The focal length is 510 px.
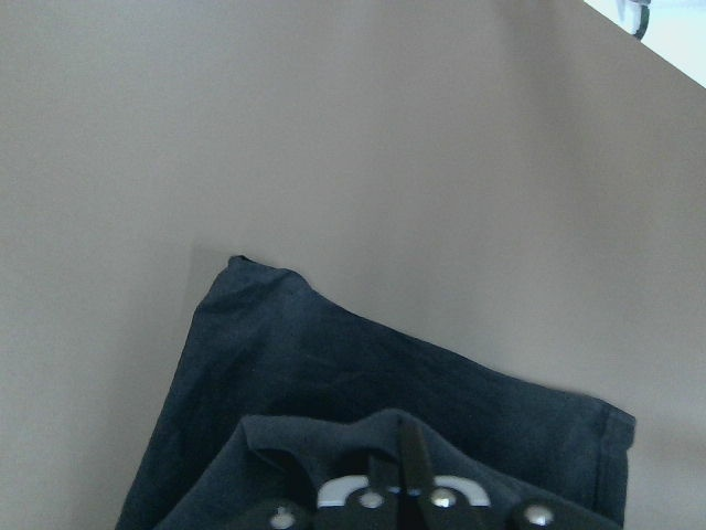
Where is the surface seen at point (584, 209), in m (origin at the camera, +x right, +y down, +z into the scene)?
(0.216, -0.055, 0.482)

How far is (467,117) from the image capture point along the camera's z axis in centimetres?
43.7

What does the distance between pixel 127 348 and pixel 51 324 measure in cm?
4.1

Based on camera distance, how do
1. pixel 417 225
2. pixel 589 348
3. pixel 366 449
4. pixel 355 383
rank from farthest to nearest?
1. pixel 589 348
2. pixel 417 225
3. pixel 355 383
4. pixel 366 449

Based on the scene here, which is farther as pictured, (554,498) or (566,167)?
(566,167)

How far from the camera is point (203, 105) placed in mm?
345

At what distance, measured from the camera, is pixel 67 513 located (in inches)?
10.22

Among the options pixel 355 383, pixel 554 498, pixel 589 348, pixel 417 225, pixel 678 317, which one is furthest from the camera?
pixel 678 317

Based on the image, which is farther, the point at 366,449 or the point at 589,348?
the point at 589,348

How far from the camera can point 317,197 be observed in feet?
1.181

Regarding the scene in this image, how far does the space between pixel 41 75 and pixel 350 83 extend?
207 mm

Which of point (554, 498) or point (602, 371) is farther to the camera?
point (602, 371)

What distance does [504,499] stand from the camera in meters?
0.114

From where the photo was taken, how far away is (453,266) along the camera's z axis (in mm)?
398

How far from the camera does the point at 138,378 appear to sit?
0.288 metres

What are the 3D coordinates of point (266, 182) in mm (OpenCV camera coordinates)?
(-59, -58, 350)

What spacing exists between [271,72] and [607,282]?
1.150ft

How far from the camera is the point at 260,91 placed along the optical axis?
0.364 meters

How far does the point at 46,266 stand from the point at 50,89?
112mm

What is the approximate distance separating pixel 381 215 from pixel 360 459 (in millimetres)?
249

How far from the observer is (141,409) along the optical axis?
0.934 ft

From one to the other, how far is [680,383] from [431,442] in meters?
0.460

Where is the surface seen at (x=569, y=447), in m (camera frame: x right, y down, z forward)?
(0.168, 0.140, 0.399)
